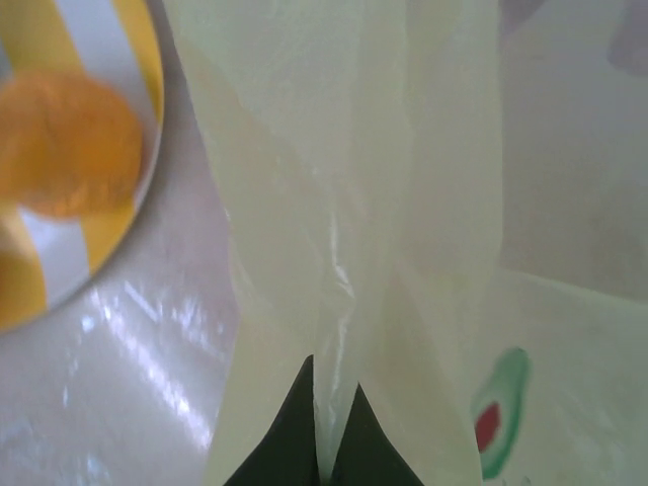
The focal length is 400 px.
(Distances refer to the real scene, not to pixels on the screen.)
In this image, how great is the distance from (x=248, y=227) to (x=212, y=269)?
3.1 cm

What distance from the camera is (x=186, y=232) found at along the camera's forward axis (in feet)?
0.714

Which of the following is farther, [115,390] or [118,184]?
[115,390]

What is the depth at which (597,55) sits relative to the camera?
0.209 metres

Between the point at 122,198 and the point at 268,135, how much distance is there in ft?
0.266

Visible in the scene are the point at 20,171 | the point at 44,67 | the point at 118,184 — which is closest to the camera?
the point at 20,171

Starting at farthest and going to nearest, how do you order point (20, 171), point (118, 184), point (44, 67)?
1. point (44, 67)
2. point (118, 184)
3. point (20, 171)

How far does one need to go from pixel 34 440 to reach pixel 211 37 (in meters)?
0.245

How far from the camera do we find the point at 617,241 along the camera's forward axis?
21.3cm

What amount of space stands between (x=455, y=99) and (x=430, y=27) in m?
0.040

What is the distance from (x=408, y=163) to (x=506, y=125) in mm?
57

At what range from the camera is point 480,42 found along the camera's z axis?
20.8cm

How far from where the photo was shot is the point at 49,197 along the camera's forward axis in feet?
0.537

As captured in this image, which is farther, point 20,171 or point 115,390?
point 115,390

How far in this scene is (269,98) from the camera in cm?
21.3

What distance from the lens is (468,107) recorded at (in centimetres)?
20.8

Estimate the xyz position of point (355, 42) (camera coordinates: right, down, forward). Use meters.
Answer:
(0.018, -0.106, 0.212)

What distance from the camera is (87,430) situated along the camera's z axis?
8.76 inches

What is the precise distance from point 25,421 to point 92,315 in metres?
0.072

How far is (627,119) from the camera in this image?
0.690 ft

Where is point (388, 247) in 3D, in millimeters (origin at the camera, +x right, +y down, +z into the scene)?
(35, 4, 208)

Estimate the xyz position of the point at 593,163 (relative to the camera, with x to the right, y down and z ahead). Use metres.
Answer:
(0.146, -0.041, 0.212)
